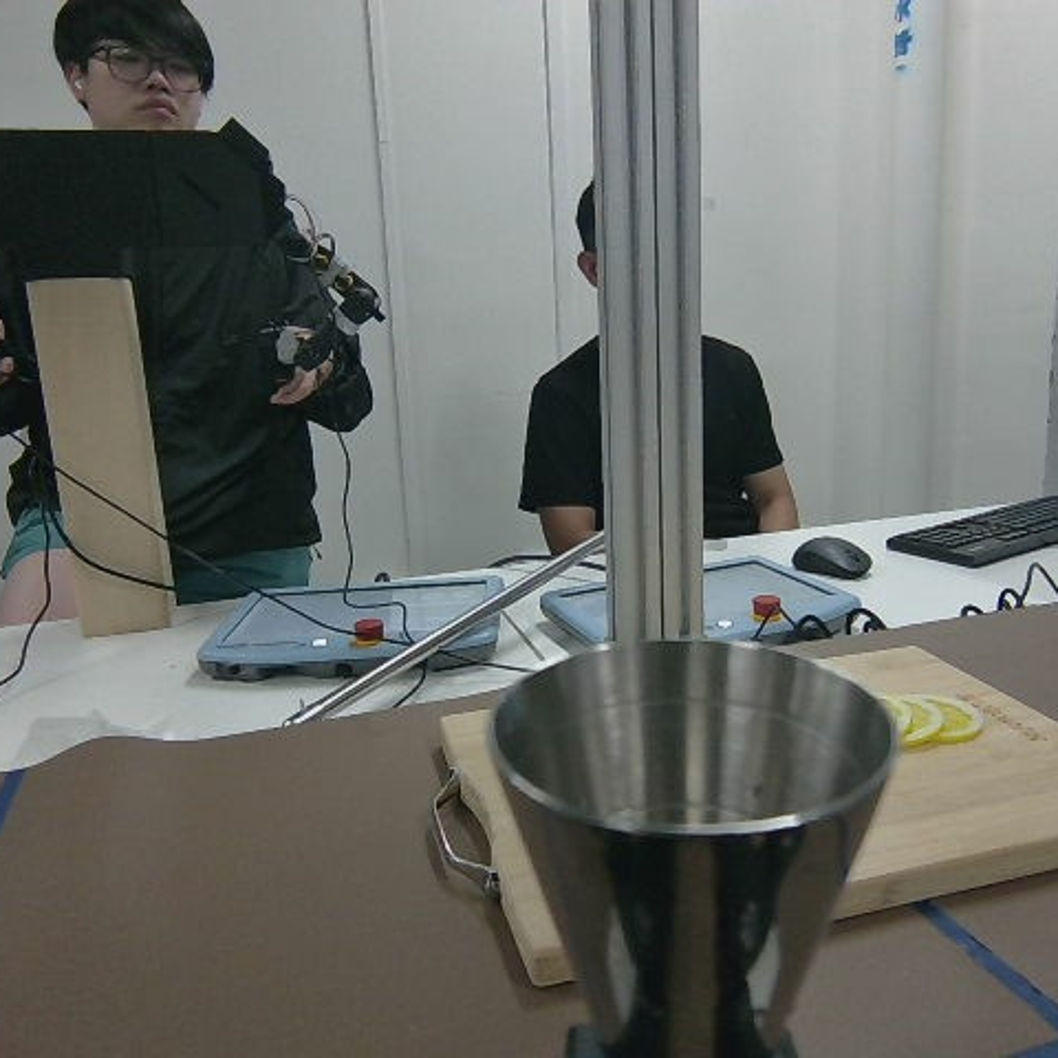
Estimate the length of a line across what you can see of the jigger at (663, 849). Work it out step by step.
True size ≈ 3.7 cm
Opposite edges: (527, 849), (856, 849)
Apparent size = 856 - 527 = 329 px
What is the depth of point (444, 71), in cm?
240.1
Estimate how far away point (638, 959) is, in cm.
11.4
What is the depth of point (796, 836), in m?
0.105
